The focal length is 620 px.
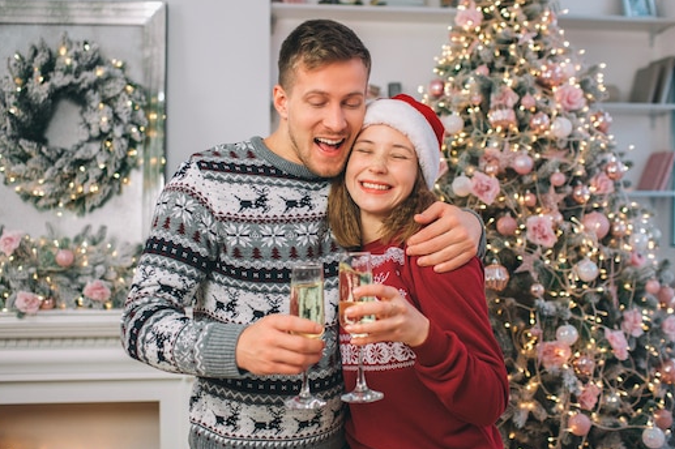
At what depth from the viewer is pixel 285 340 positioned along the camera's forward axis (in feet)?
3.32

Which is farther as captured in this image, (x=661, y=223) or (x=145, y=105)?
(x=661, y=223)

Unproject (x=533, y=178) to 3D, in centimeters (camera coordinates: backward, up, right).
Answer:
(-268, 20, 86)

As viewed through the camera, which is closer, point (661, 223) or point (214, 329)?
point (214, 329)

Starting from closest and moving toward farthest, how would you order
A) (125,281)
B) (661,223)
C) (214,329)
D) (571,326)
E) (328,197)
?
(214,329) < (328,197) < (571,326) < (125,281) < (661,223)

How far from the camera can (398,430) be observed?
1.36 m

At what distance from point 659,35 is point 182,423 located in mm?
3970

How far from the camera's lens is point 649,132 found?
4.31m

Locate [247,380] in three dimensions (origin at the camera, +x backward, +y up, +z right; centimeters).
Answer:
(-131, -33, -19)

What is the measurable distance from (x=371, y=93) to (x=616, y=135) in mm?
1862

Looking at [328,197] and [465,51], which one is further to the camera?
[465,51]

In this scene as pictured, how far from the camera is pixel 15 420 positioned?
306 centimetres

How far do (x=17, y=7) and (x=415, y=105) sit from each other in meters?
2.78

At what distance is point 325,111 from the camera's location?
1375 millimetres

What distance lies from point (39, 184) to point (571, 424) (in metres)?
2.83

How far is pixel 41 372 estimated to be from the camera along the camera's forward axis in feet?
9.40

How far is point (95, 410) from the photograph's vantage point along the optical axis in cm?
310

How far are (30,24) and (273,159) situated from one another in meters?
2.63

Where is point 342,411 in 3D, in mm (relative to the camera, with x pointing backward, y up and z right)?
(-1422, -429, 12)

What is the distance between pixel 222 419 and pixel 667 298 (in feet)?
7.54

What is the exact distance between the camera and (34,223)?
3356 mm

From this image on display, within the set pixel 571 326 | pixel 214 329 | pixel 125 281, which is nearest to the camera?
pixel 214 329

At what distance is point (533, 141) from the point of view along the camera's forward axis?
2689 millimetres
